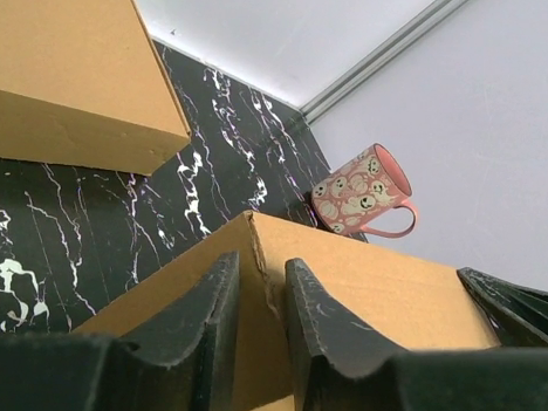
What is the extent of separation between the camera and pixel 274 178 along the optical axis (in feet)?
2.019

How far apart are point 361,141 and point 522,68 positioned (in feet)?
0.922

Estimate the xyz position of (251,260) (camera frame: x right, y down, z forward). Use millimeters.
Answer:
(-7, 18, 146)

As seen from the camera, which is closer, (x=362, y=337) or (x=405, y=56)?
(x=362, y=337)

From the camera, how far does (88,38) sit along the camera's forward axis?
1.155 ft

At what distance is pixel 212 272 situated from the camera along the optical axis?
0.126 metres

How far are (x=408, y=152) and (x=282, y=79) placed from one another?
0.255 metres

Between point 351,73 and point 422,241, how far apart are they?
0.338 m

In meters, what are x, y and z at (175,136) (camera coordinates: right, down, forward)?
(-0.082, -0.057, 0.376)

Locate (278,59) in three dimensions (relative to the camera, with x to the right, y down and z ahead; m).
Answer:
(0.007, -0.241, 0.755)

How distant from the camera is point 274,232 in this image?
0.523 feet

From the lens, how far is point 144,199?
1.298 ft

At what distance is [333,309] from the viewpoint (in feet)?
0.320

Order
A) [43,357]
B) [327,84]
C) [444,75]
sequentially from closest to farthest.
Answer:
[43,357]
[444,75]
[327,84]

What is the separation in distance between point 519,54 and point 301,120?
1.193 feet

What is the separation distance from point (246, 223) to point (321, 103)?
2.529 ft

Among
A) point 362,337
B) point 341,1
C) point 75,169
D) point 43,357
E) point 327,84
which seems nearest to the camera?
point 43,357

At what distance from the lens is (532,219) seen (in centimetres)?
68.1

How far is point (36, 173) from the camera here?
324 millimetres

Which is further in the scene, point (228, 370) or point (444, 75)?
point (444, 75)

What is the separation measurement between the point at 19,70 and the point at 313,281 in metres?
0.253

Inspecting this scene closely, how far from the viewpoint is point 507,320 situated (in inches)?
12.01

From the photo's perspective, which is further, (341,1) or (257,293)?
(341,1)
